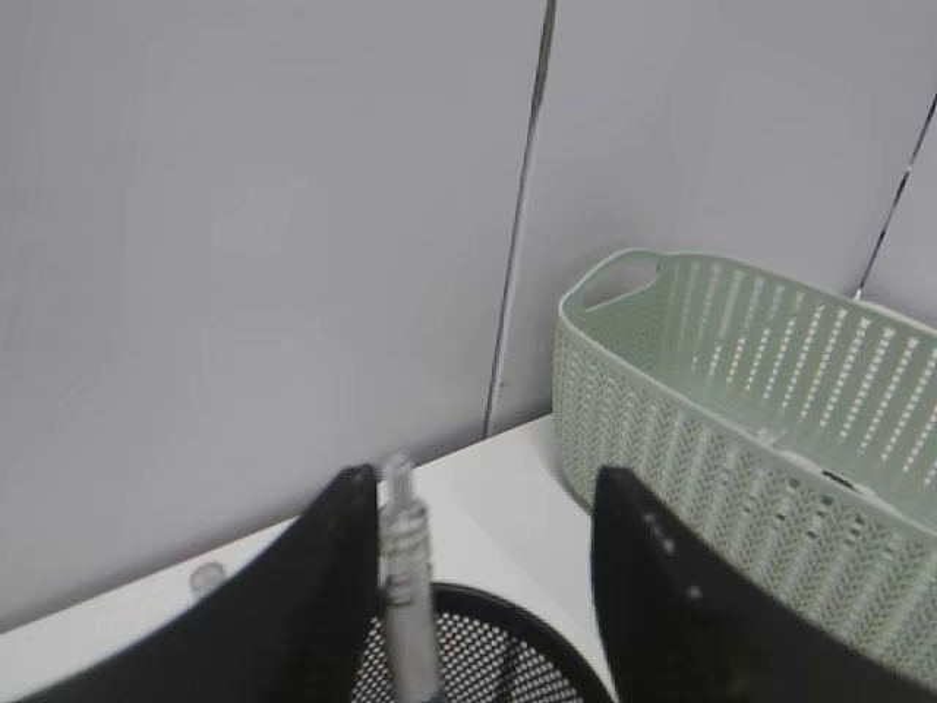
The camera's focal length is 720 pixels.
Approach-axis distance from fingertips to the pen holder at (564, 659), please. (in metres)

0.025 m

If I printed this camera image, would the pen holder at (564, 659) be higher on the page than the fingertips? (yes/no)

No

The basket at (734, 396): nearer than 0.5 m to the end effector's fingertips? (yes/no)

Yes

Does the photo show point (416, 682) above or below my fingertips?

Below

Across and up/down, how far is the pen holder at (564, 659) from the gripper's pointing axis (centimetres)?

Right: 1.9 cm, then down: 5.6 cm

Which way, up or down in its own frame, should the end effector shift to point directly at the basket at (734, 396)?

Down

